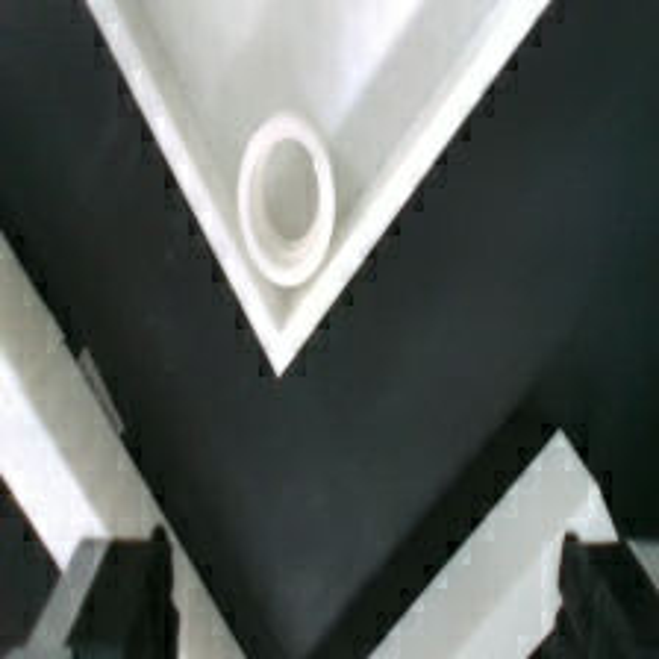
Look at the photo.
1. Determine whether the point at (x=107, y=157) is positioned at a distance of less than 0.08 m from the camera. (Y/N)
N.
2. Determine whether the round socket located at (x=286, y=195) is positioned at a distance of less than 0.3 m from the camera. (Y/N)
Y.
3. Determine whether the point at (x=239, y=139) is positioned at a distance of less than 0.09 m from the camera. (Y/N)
N.
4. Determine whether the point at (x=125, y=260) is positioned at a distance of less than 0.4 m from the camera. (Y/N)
Y.
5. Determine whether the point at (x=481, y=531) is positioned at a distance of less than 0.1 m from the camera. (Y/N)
N.
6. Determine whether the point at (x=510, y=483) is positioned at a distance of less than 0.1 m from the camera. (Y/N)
N.
